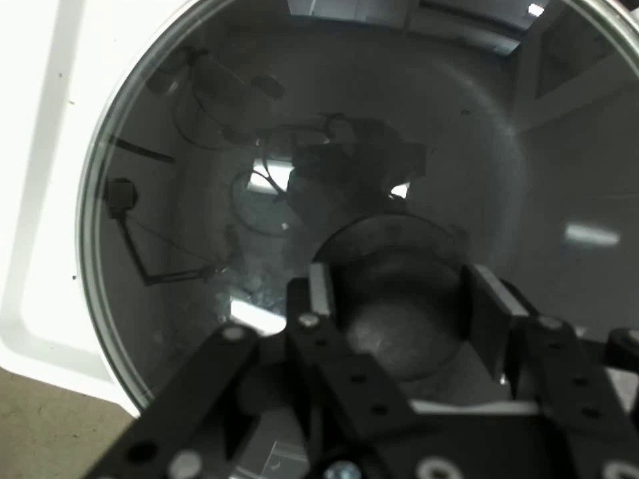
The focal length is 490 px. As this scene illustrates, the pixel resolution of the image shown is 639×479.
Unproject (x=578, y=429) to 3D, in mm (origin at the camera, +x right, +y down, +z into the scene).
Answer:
(43, 32, 83)

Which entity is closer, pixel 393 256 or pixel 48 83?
pixel 393 256

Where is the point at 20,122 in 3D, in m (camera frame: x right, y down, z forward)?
(-0.182, -0.072, 0.293)

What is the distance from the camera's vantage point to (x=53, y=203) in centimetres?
30.6

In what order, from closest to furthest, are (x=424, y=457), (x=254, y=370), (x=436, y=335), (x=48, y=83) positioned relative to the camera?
(x=424, y=457) < (x=254, y=370) < (x=436, y=335) < (x=48, y=83)

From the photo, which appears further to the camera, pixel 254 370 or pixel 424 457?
pixel 254 370

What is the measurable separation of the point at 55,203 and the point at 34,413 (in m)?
1.105

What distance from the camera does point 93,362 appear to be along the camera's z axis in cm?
33.0

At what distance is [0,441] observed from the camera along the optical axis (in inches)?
46.87

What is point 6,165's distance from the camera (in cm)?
30.1

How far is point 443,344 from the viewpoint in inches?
6.14

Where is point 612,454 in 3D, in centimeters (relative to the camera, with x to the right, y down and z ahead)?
(4.5, 3.3, 7.7)

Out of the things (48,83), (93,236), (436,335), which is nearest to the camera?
(436,335)

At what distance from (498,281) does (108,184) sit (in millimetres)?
159

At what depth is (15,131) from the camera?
0.296 meters

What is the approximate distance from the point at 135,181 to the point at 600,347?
189 mm

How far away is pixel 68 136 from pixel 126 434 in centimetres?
25.8

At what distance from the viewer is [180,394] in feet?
0.321

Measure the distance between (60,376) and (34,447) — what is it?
3.655 ft

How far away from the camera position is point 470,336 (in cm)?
15.9

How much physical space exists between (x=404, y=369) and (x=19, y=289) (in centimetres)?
27.0

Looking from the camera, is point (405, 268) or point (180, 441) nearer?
point (180, 441)

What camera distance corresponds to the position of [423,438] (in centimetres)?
8.0
